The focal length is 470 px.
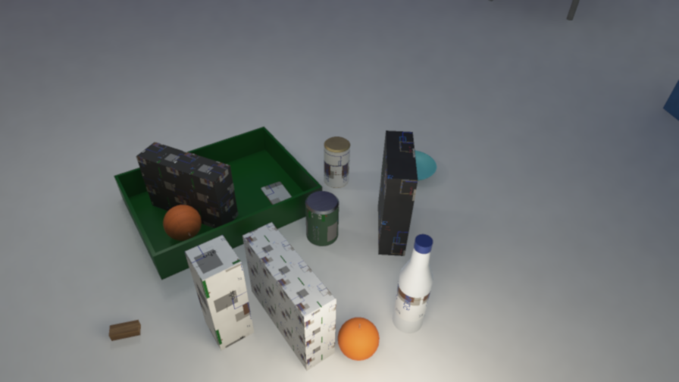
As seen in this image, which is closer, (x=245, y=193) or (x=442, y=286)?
(x=442, y=286)

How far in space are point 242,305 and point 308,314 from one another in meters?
0.153

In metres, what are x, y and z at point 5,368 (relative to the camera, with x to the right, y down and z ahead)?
(-0.593, 0.316, 0.833)

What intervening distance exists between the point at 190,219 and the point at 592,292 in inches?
34.34

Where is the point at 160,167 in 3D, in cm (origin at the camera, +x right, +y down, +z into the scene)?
(-39.7, -5.1, 103.7)

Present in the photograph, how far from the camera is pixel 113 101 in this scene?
4.954 feet

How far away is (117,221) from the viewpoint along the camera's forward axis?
1110 millimetres

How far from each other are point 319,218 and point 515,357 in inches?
18.35

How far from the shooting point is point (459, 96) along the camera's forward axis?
5.203 feet

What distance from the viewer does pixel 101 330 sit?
2.935ft

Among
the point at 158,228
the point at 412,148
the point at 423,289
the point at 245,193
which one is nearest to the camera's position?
the point at 423,289

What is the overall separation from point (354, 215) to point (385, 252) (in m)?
0.142

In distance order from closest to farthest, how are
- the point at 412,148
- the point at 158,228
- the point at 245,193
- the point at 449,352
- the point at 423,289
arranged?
the point at 423,289 → the point at 449,352 → the point at 412,148 → the point at 158,228 → the point at 245,193

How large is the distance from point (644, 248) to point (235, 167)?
1023mm

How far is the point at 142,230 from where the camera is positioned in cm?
98.8

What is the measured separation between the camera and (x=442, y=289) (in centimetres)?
98.3

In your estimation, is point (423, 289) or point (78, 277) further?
point (78, 277)

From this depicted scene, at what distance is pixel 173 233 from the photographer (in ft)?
3.341

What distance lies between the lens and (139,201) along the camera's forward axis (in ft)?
3.807

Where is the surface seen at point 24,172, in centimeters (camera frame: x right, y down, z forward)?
(-83.1, -4.9, 123.7)

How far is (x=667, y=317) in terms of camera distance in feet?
3.097

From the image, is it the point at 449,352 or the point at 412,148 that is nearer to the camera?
the point at 449,352

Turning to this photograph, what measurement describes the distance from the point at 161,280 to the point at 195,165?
25.3 cm
